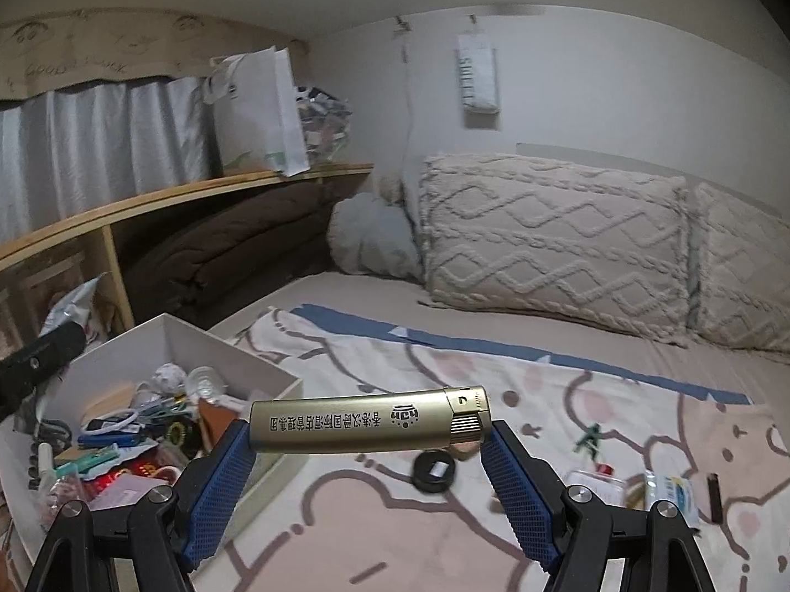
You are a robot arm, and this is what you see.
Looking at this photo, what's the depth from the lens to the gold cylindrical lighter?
106mm
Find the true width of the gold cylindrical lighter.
19mm
